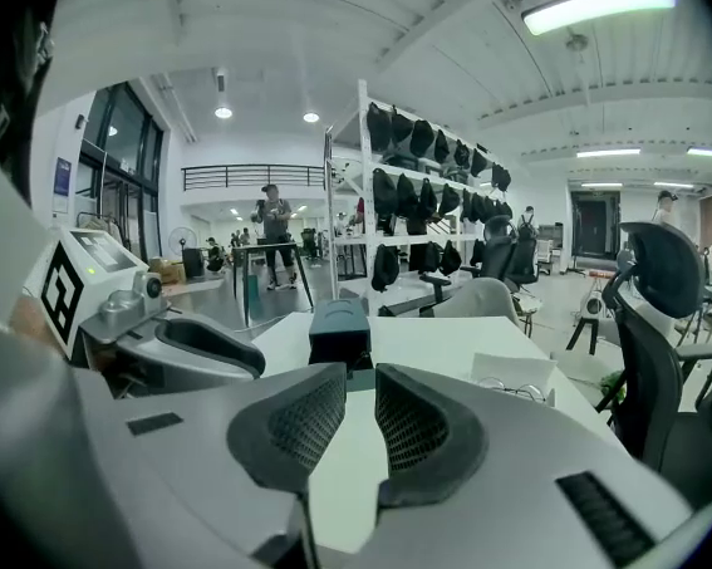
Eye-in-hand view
Out of the case seen at (510,378) and the point at (329,212), closest to the camera is the case seen at (510,378).
The point at (445,205) and the point at (453,312) differ in depth, and the closer of them is the point at (453,312).
Depth comparison of the point at (340,287) and the point at (345,330): the farther is the point at (340,287).
The point at (275,295) is at a depth of 2.79 metres.
The camera sees the point at (280,211) at a depth of 2.74 metres.
Straight-line distance, the case seen at (510,378) to the point at (329,212): 1.50 metres.
